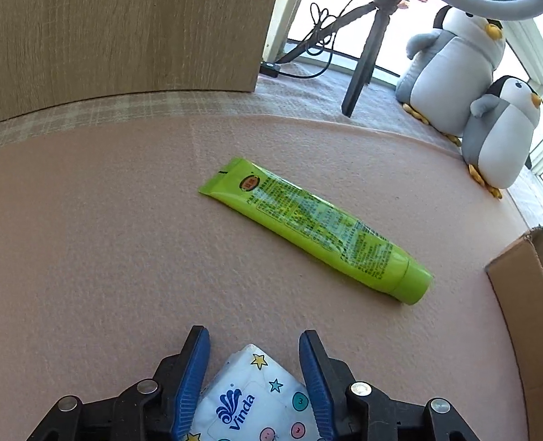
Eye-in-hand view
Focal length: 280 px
Input: Can you tell how far the point at (325,132) is from the camera? Answer in cm.
Output: 25.6 centimetres
Input: closest to cam between the point at (136,53) and the point at (240,405)?
Output: the point at (240,405)
Input: Depth to the point at (204,434), please. Answer in cm.
Output: 6.9 centimetres
